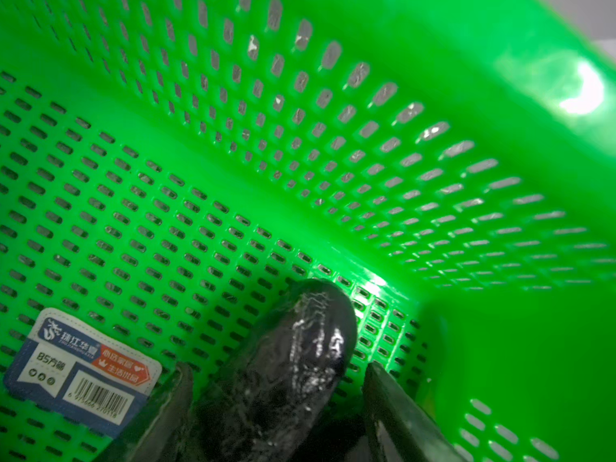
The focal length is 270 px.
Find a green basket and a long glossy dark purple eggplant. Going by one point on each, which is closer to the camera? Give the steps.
Green basket: pixel (145, 160), depth ≈ 12.5 cm
Long glossy dark purple eggplant: pixel (266, 395), depth ≈ 9.3 cm
Compare the depths: 9.3 < 12.5
Closer to the camera: long glossy dark purple eggplant
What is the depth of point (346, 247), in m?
0.136
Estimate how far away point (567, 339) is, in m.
0.101
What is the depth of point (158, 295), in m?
0.124
